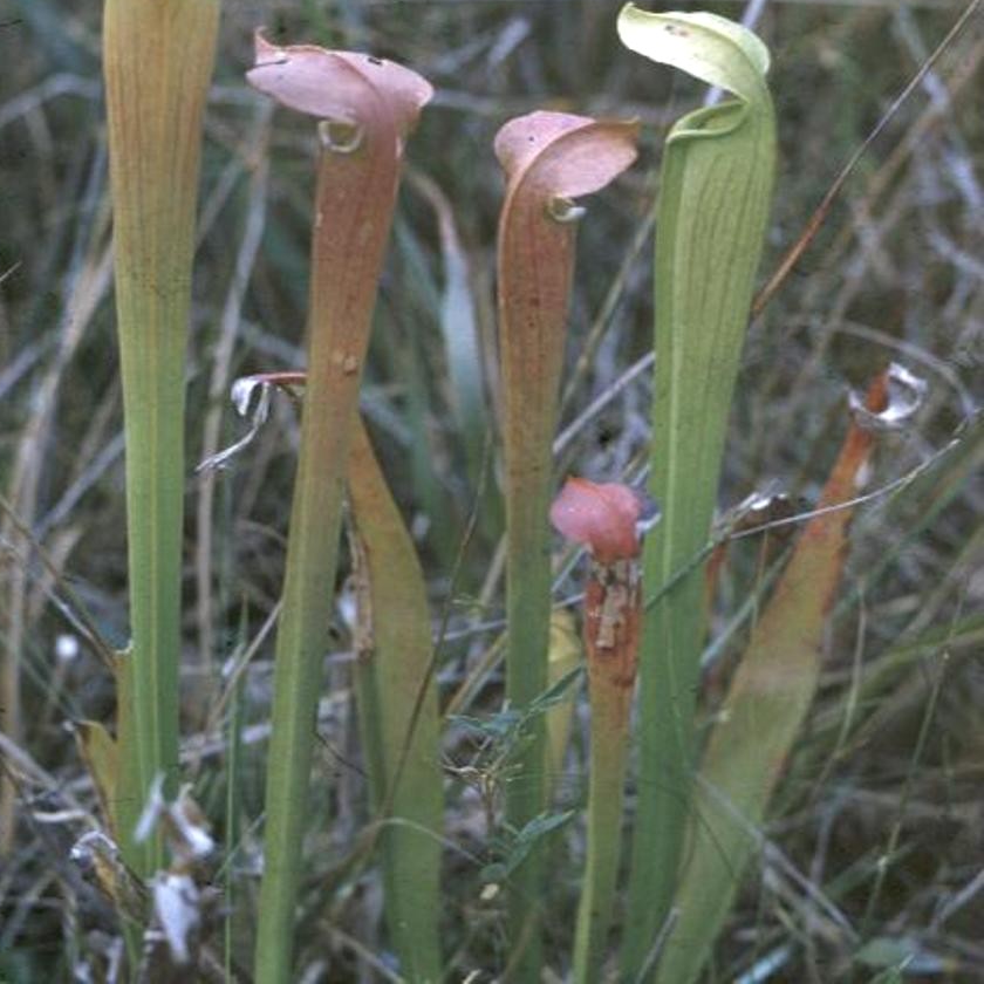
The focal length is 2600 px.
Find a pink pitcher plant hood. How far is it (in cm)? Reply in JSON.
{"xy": [605, 518], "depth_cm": 125.3}
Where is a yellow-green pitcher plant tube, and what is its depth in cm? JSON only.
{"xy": [161, 236], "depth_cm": 127.5}
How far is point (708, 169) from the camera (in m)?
1.340
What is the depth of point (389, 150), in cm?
123.7
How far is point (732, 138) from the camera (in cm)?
133.4
